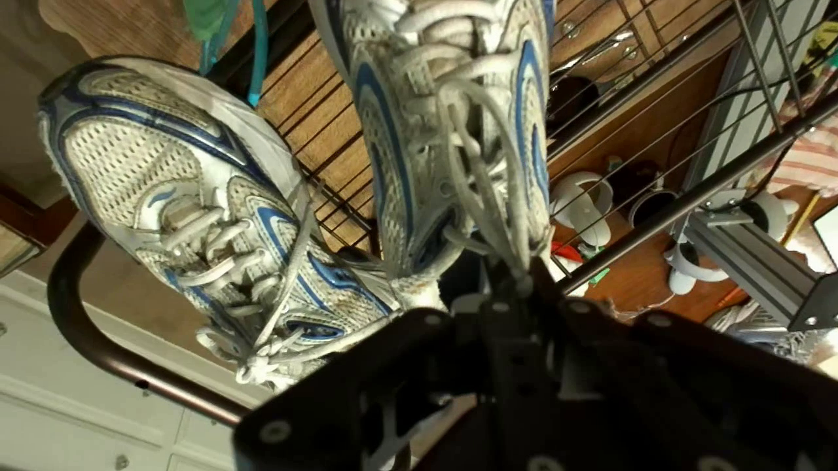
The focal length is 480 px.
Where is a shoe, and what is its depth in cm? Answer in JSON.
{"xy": [175, 167], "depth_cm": 23.3}
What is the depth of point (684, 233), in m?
0.780
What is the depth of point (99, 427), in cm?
140.8
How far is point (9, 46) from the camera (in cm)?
115.5
